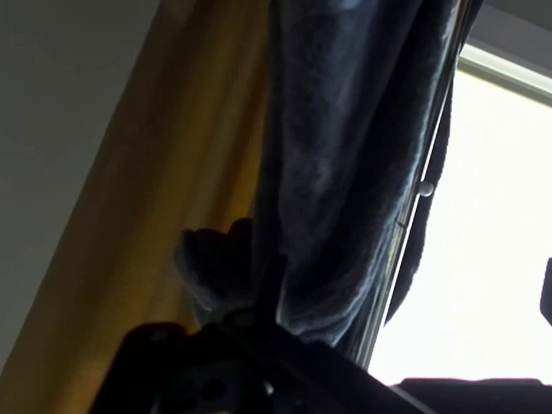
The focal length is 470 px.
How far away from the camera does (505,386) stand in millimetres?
90

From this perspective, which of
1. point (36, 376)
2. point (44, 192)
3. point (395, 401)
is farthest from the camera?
point (44, 192)

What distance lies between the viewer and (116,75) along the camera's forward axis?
1.023 m

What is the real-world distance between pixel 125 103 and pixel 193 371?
33.65 inches

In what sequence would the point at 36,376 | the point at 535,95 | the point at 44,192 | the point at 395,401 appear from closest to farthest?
the point at 395,401 < the point at 36,376 < the point at 44,192 < the point at 535,95

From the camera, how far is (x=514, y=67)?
1.129 metres

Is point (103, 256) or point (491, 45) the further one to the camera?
point (491, 45)

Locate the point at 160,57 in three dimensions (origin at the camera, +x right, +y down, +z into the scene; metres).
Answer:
(-0.221, -0.290, 0.948)

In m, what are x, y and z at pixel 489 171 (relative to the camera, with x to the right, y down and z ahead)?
(0.537, -0.089, 1.135)

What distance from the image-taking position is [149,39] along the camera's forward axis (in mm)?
923

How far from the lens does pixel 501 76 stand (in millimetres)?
1167

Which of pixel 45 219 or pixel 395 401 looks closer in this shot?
pixel 395 401

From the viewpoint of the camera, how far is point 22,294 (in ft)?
3.092

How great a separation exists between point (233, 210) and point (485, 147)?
26.59 inches

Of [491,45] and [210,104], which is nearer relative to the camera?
[210,104]

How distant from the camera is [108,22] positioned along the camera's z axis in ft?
3.439

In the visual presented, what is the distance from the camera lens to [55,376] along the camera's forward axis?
835 millimetres

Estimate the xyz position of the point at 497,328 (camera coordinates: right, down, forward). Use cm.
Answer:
(53.1, 29.1, 107.2)

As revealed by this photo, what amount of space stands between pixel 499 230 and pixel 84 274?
0.923m

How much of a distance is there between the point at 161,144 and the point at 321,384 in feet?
2.993

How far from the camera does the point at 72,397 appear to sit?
2.711 ft

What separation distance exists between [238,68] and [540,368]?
971 mm

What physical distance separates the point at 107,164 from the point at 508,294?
0.932 meters
